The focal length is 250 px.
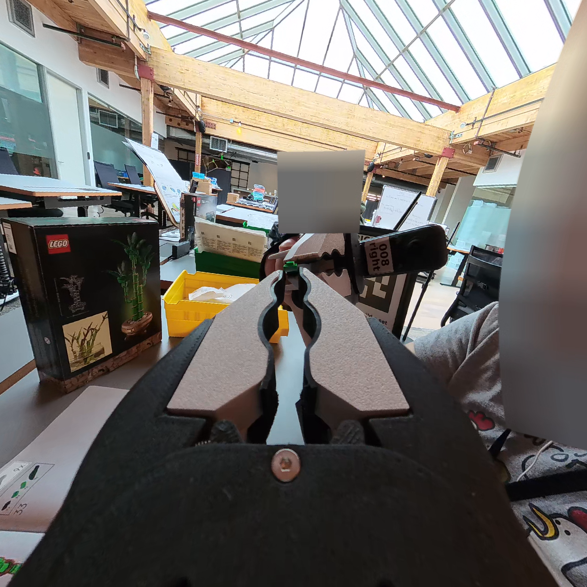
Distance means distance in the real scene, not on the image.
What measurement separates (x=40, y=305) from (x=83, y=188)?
2931mm

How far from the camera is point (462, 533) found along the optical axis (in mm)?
41

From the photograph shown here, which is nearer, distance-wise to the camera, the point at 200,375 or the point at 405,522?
the point at 405,522

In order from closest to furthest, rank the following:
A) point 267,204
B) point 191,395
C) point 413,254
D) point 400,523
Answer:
point 400,523 < point 191,395 < point 413,254 < point 267,204

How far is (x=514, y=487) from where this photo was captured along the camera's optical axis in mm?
270

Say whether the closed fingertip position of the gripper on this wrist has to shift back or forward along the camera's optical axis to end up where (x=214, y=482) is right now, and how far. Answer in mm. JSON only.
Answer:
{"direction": "back", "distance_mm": 105}

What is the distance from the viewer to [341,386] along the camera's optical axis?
7.0 centimetres

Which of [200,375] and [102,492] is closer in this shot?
[102,492]

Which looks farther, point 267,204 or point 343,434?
point 267,204

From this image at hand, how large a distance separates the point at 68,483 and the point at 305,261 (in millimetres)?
373

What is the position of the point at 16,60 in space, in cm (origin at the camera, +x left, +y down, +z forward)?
(436.3, -366.4, 388.1)

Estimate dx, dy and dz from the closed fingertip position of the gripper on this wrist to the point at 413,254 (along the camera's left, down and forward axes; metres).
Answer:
(-0.122, -0.025, 0.096)

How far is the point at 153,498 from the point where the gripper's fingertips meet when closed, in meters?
0.122

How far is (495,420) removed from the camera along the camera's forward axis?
0.318m

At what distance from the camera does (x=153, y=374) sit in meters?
0.074

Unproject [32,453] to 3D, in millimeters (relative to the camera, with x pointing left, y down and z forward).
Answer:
(322, 198, 305)

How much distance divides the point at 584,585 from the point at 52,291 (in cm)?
63.7

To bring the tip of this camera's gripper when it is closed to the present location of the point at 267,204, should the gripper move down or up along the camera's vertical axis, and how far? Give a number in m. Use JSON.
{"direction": "up", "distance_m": 1.512}

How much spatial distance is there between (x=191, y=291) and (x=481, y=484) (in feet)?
2.518

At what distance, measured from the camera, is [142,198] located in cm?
424.5

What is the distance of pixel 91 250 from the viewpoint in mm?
369

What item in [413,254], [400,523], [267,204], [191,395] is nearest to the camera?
[400,523]

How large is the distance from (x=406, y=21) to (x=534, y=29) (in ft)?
7.061

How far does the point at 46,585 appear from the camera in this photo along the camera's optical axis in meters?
0.038

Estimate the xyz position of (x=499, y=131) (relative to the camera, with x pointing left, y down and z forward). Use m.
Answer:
(-4.034, -3.188, 4.832)

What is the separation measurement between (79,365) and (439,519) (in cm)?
51.8

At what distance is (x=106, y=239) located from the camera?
38.5cm
